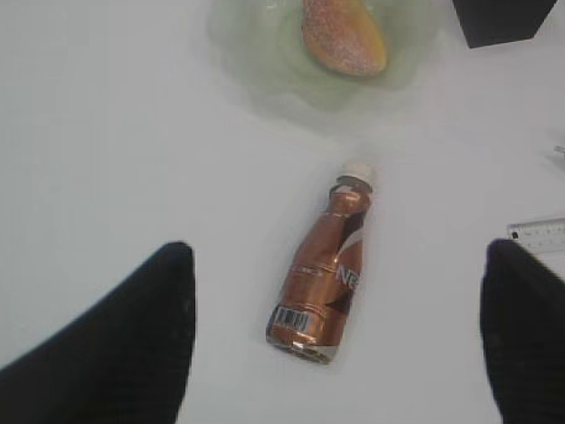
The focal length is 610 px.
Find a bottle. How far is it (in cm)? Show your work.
Position in the image: (305, 326)
Endpoints: (296, 354), (359, 165)
Apparent size = sqrt((359 - 296)^2 + (354 - 165)^2) = 199 px
Physical size ≈ 16.2 cm
Distance = focal length * physical size / apparent size = 610 * 16.2 / 199 = 49.7 cm
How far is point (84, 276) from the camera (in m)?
0.520
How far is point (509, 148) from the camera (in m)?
0.590
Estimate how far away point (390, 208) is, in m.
0.558
